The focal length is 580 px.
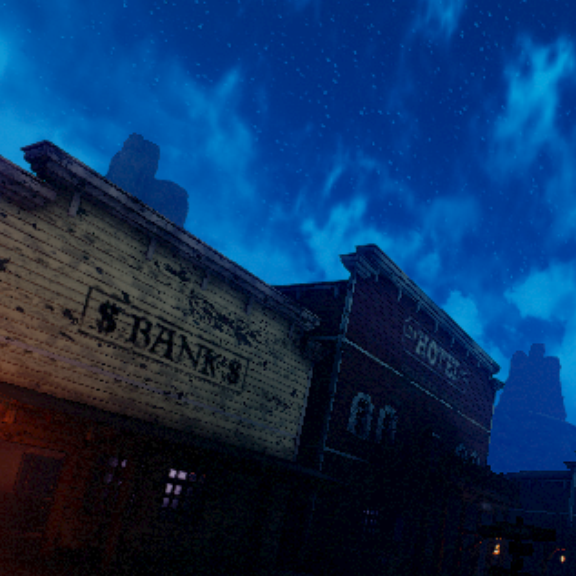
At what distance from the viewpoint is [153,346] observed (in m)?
14.8

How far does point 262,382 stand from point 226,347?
1.73 m

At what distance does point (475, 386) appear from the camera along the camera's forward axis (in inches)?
1193

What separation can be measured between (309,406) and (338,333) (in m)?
2.82

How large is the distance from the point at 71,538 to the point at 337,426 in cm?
989

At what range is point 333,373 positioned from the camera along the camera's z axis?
20.5 meters

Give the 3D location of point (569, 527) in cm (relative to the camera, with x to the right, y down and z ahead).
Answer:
(1604, 1365, 2932)

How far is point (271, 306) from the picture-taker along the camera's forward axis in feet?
58.8

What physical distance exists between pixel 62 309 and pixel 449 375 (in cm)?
1954

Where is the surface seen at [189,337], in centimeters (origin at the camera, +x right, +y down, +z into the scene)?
(-241, 138, 1565)

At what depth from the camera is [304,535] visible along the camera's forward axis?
18451 millimetres

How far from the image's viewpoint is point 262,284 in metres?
17.4

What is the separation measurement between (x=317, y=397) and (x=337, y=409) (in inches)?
33.1

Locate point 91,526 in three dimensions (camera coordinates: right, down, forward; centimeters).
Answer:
(-424, 526, 1300)

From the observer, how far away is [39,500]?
17656 millimetres

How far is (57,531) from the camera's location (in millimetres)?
12314

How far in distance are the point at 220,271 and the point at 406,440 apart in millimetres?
12275

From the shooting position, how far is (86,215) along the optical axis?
13962 mm
